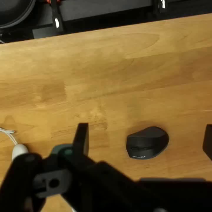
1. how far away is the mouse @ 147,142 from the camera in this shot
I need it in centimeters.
49.0 cm
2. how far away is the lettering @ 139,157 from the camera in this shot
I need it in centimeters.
49.8 cm
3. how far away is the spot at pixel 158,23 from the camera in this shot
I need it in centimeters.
48.7 cm
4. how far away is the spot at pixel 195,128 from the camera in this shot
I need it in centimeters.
52.8 cm
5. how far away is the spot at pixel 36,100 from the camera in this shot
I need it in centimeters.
49.2 cm
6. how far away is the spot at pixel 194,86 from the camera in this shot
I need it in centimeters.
51.5 cm
